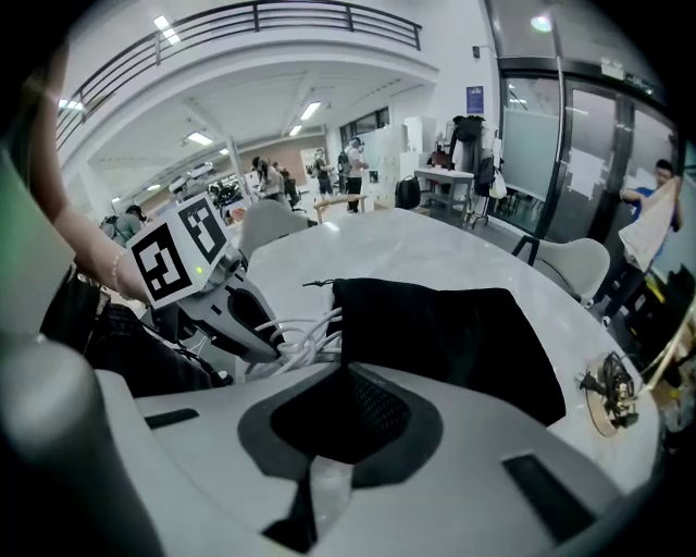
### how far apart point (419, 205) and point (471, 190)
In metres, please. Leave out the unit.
0.823

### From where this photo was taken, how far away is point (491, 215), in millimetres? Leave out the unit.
2126

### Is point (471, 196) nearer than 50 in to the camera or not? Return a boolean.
false

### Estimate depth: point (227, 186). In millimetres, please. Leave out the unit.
1742

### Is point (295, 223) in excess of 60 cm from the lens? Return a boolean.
true

